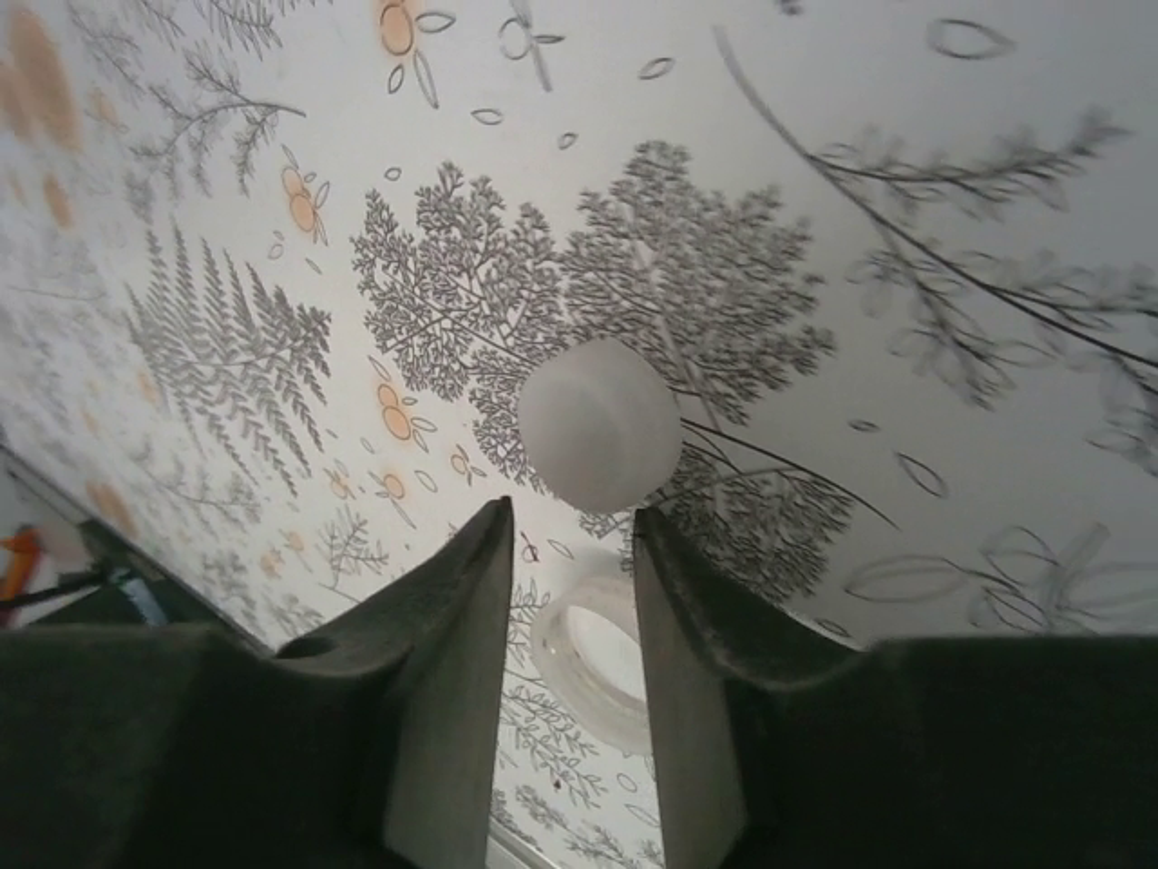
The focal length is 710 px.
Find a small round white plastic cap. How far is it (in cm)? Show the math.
Position in the image: (601, 433)
Edge pixels: (551, 361), (648, 491)
Size in pixels = sqrt((648 - 551)^2 + (491 - 361)^2) = 162 px
Physical size: about 3.1 cm
Depth = focal length * physical size / size in pixels = 710 * 3.1 / 162 = 13.6 cm
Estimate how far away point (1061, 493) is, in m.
0.098
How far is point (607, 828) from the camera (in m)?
0.214
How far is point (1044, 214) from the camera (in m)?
0.086
